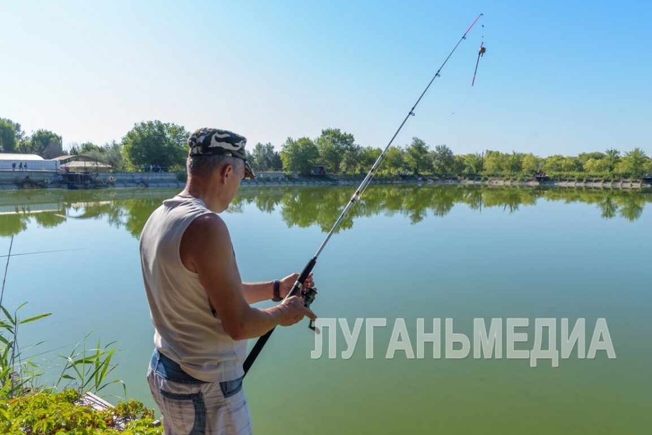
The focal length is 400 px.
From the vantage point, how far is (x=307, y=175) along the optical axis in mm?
48790

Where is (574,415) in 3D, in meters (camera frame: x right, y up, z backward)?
(2.14, -1.70, -3.42)

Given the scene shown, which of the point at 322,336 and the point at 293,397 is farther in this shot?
the point at 322,336

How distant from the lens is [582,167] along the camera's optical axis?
63109mm

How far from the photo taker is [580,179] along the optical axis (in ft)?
164

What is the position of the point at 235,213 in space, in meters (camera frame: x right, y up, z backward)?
(-4.11, 0.19, -18.39)

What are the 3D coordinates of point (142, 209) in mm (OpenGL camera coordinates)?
(-8366, 348, -18422)

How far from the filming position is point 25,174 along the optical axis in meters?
28.9

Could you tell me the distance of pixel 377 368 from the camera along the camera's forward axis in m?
4.18

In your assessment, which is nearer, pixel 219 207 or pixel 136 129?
pixel 219 207

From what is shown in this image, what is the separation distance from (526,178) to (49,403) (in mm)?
60280

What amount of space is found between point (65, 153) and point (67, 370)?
6068 centimetres

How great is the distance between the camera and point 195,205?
115 cm

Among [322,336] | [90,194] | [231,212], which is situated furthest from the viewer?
[90,194]

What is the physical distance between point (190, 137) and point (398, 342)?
13.6 feet

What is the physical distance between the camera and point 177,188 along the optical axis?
111 feet

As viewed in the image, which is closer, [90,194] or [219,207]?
[219,207]

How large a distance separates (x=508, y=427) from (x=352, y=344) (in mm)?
1952

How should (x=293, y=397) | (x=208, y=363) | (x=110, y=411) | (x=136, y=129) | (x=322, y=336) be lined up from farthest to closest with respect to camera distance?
1. (x=136, y=129)
2. (x=322, y=336)
3. (x=293, y=397)
4. (x=110, y=411)
5. (x=208, y=363)

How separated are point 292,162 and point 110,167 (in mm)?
20604

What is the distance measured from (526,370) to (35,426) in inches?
163

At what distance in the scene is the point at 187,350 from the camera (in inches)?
48.4

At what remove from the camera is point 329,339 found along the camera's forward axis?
489 cm
